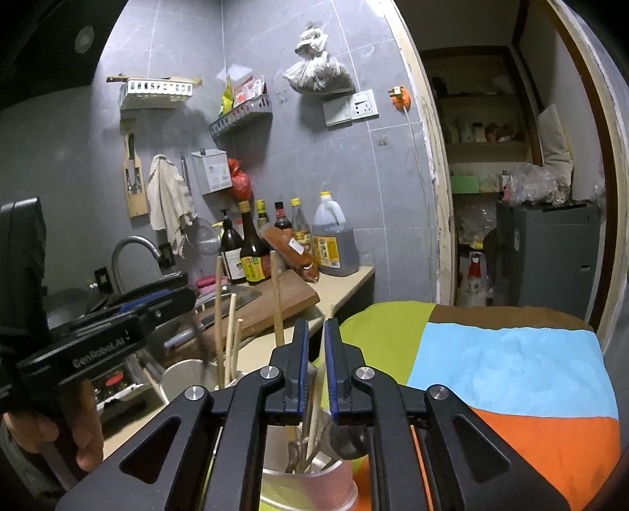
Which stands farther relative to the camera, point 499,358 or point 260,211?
point 260,211

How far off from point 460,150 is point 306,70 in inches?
58.27

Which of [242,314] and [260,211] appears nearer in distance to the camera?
[242,314]

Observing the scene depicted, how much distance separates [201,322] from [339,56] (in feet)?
2.844

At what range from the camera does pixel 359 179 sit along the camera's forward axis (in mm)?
683

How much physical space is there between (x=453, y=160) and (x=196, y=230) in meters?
1.789

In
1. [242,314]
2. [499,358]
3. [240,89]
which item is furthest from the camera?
[240,89]

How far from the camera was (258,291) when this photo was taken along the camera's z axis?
0.618m

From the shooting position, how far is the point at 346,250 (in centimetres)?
69.5

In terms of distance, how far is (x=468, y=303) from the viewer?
1.400m

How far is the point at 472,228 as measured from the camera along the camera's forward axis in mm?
1528

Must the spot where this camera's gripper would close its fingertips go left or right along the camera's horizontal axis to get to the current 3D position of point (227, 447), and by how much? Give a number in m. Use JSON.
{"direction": "left", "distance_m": 0.022}

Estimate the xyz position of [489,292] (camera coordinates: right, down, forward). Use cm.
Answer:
(120.5, 20.6, 130.8)

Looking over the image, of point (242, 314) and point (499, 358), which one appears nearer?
point (499, 358)

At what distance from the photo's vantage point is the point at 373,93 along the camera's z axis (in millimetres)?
559

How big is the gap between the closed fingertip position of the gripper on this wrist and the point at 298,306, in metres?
0.343

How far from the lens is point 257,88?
0.698m

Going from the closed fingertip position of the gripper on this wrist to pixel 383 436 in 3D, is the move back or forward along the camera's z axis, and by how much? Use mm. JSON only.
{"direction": "back", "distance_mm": 80}

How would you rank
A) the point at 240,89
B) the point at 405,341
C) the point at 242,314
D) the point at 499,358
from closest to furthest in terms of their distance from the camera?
1. the point at 499,358
2. the point at 405,341
3. the point at 242,314
4. the point at 240,89

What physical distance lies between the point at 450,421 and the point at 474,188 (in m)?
1.807

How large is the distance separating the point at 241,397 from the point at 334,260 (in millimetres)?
647

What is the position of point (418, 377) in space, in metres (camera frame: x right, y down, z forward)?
(0.139, 0.150, 0.269)

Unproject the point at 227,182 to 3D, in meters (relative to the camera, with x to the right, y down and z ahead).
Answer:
(-0.312, -0.294, 0.822)

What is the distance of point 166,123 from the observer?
640 millimetres

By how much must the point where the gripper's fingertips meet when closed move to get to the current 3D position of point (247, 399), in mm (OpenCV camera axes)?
(-21, 5, -66)

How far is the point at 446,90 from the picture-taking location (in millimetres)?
1288

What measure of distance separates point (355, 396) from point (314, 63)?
0.790m
